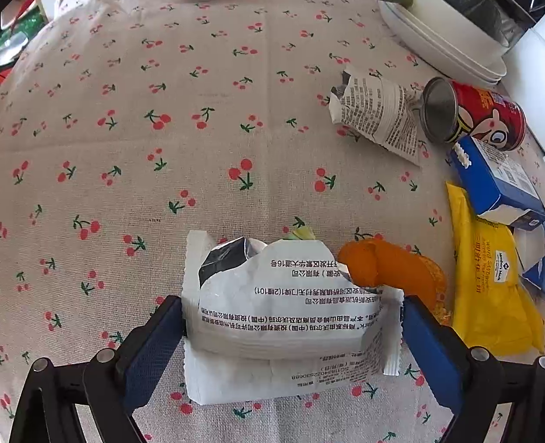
> Let me check the distance from the yellow packet at (x=490, y=277) to the torn white snack wrapper at (x=284, y=321). Give it in cm. Tell me briefly.
It comes to 14.4 cm.
> Who is nearer to the camera, the red can at (x=472, y=117) or the torn white snack wrapper at (x=284, y=321)? Tell me briefly.
The torn white snack wrapper is nearer the lens.
> What is the distance between the camera and the blue carton at (x=495, y=181) in cm? Tell me briefly.
Maybe 12.1 cm.
> Distance of the yellow packet at (x=490, y=277) from the lens in cm? Tell me briefly.
Roughly 13.0 cm from the viewpoint.
> Is the spot at (x=421, y=217) nearer to the point the photo was taken from than the orange peel at (x=390, y=269)? (yes/no)
No.
> From where this photo was taken, how far away is the spot at (x=142, y=176) in cm? Tell me briefly.
I'd say 12.9 cm.
> distance from camera to the spot at (x=479, y=69) in cm? Tell me briefly.
About 17.2 cm from the camera.
